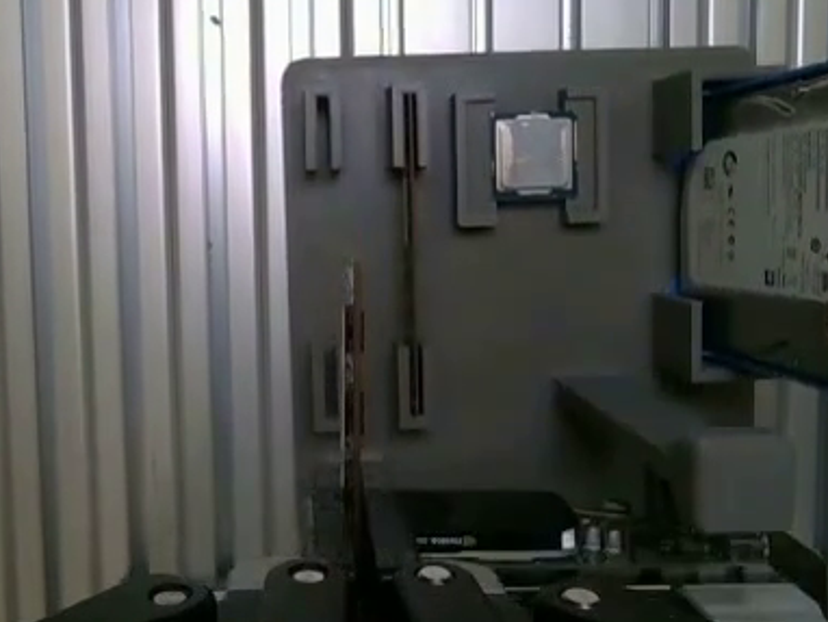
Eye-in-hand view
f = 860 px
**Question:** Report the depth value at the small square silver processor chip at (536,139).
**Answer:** about 0.357 m

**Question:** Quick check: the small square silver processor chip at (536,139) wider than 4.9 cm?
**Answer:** no

